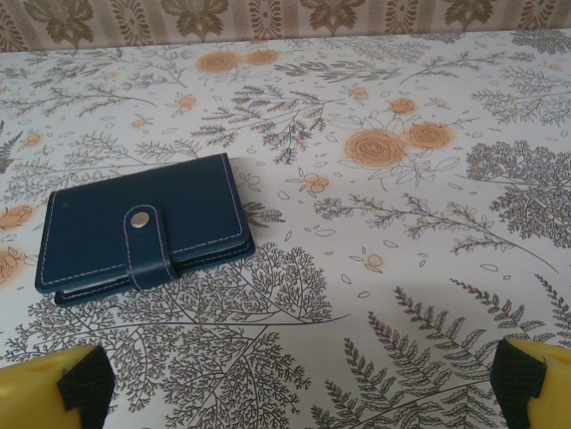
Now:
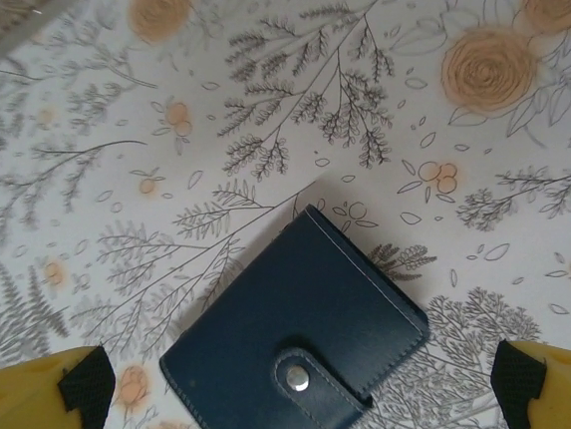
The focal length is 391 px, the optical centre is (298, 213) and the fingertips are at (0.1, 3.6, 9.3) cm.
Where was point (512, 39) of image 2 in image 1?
[396, 141]
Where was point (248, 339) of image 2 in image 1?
[127, 194]
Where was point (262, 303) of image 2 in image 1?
[154, 181]
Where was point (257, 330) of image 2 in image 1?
[137, 192]
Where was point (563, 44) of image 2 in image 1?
[422, 153]
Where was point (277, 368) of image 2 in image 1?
[131, 210]
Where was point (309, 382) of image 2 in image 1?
[145, 225]
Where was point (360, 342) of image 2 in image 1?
[198, 223]
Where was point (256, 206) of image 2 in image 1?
[195, 155]
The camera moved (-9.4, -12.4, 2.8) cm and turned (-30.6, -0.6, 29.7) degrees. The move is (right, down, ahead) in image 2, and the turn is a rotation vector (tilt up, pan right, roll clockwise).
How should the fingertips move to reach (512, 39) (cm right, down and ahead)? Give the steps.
In image 1: (396, 141)
Lens distortion: small
Without the rotation = (396, 141) rotated by (30.6, 0.6, -29.7) degrees = (302, -179)
Disparity in y = -179 − 39 = -218 px
Pixels from centre = -179 − 213 = -392 px
Depth = (focal length × move down − pixels from centre × move ahead) ÷ disparity = (391 × (-12.4) − (-392) × 2.8) ÷ (-218) = (-4848.4 − (-1097.6)) ÷ (-218) = -3750.8 ÷ (-218) = 17.2 cm
Right of the camera ≈ 9.6 cm
Down from the camera ≈ -7.8 cm
From the fingertips = (right, down, depth) − fingertips = (9.6, -7.8, 17.2) − (0.1, 3.6, 9.3) = (9.5, -11.4, 7.9) cm
Would closing now pinch that exact spot? no
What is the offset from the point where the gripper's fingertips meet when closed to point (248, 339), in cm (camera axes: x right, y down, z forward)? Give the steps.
In image 1: (127, 194)
Lens distortion: small
Without the rotation = (127, 194) rotated by (30.6, 0.6, -29.7) degrees = (70, 75)
Disparity in y = 75 − 339 = -264 px
Pixels from centre = 75 − 213 = -138 px
Depth = (focal length × move down − pixels from centre × move ahead) ÷ disparity = (391 × (-12.4) − (-138) × 2.8) ÷ (-264) = (-4848.4 − (-386.4)) ÷ (-264) = -4462 ÷ (-264) = 16.9 cm
Right of the camera = (x − centre x) × depth ÷ focal length = (248 − 298) × 16.9 ÷ 391 = -2.2 cm
Down from the camera = (y − centre y) × depth ÷ focal length = (339 − 213) × 16.9 ÷ 391 = 5.4 cm
From the fingertips = (right, down, depth) − fingertips = (-2.2, 5.4, 16.9) − (0.1, 3.6, 9.3) = (-2.3, 1.8, 7.6) cm
Would closing now pinch that exact spot? no
